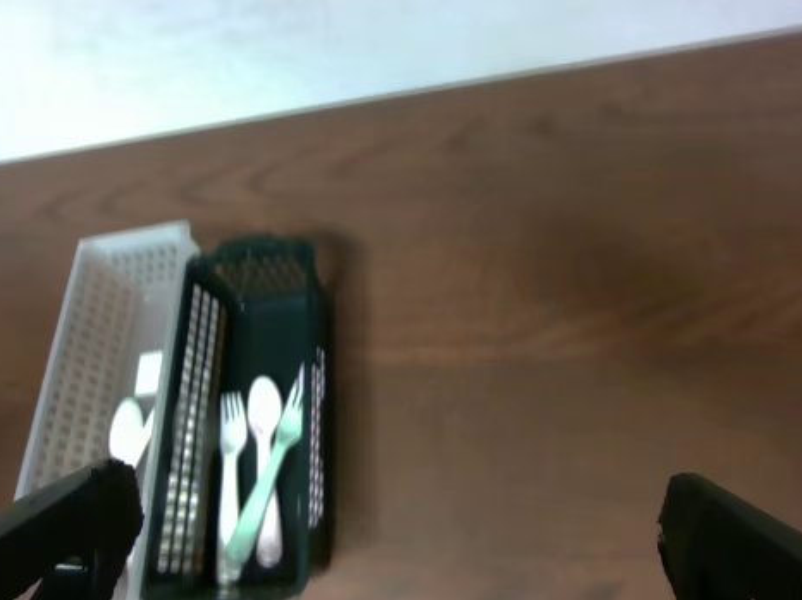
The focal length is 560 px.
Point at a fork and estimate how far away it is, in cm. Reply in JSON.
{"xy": [234, 422], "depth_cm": 51.8}
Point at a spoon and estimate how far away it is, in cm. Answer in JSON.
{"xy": [265, 399], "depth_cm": 51.8}
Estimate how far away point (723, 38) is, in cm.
60.6
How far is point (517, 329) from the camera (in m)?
0.512
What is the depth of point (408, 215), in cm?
59.5
